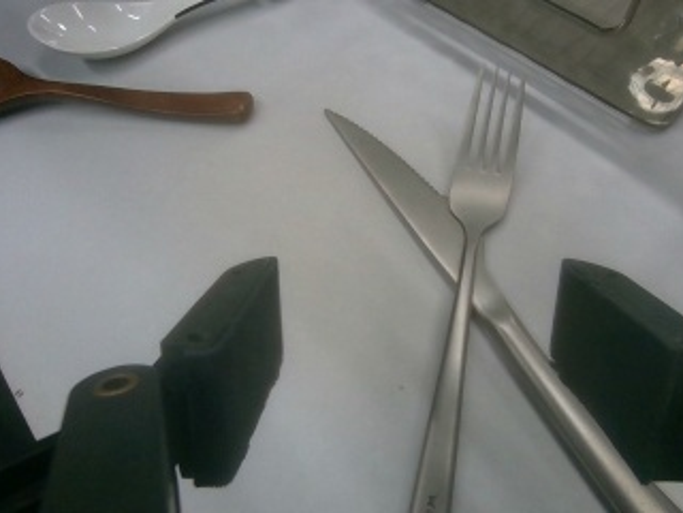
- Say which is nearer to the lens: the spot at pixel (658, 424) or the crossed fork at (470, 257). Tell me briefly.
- The nearer one is the spot at pixel (658, 424).
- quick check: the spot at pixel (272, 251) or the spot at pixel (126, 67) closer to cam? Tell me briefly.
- The spot at pixel (272, 251) is nearer.
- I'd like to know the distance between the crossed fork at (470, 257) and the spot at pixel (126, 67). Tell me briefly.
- Around 0.202 m, point to point.
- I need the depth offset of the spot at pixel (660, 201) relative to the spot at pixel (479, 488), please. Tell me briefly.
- 0.034 m more distance.
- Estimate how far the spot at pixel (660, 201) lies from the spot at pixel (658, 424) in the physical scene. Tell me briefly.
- That's roughly 0.142 m.
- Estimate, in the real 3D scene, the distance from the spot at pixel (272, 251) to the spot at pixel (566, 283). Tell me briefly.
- About 0.121 m apart.
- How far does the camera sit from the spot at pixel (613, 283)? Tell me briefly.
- I'd estimate 0.083 m.
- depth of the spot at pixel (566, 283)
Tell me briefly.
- That's 0.092 m.
